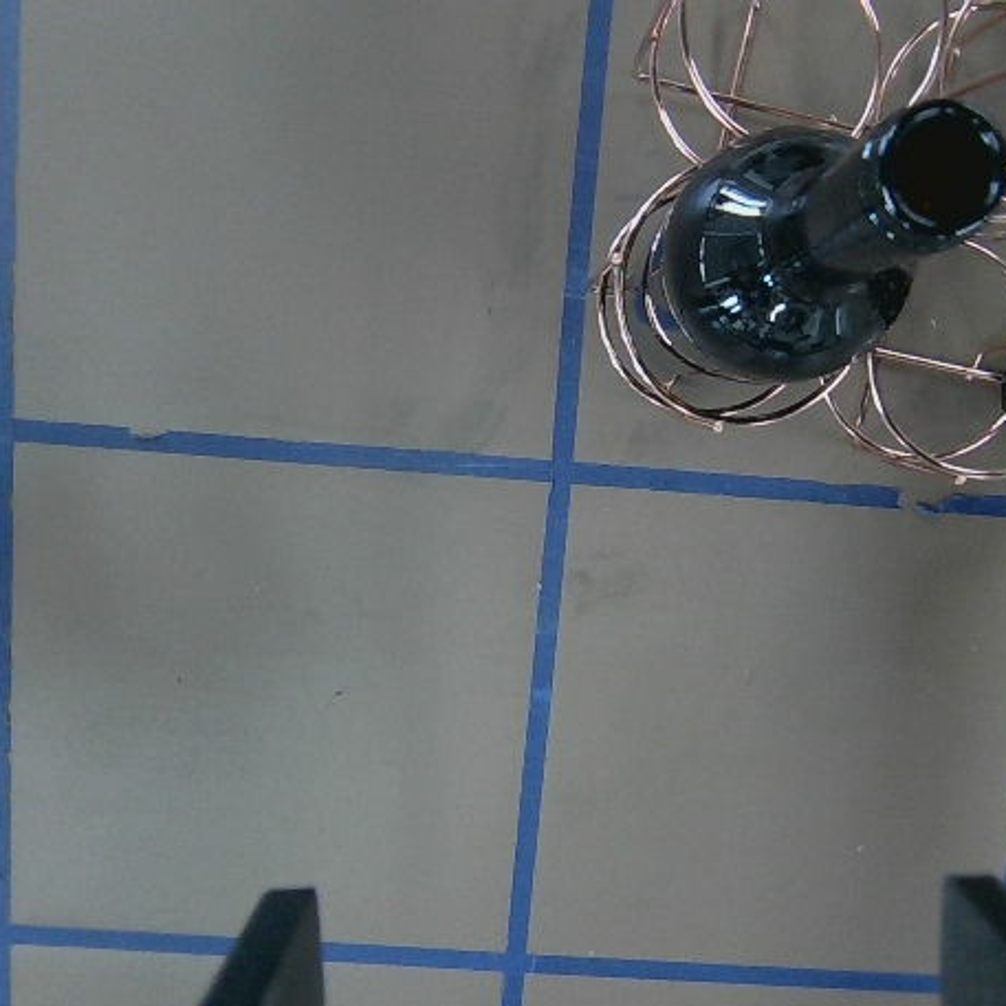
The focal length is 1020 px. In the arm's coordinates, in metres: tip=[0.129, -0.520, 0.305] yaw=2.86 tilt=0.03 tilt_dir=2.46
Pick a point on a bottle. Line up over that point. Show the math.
Bottle: pixel (795, 236)
Going straight down, the gripper lands at: (559, 587)
Gap right in the image ≈ 0.054 m
Gap up in the image ≈ 0.121 m
Image right, in the arm's axes = (cos(yaw), sin(yaw)) = (cos(2.86), sin(2.86)) = (-0.961, 0.278)
Image up, in the arm's axes = (-sin(yaw), cos(yaw)) = (-0.278, -0.961)
Move = gap right × image right + gap up × image up = 0.054 × (-0.961, 0.278) + 0.121 × (-0.278, -0.961) = (-0.086, -0.101) m
Goal = tip + move = (0.129, -0.520) + (-0.086, -0.101) = (0.043, -0.621) m
Length of the move = √((-0.086)² + (-0.101)²) = 0.133 m
Lined up already (within 0.02 m)? 0.133 ≥ 0.02, so no
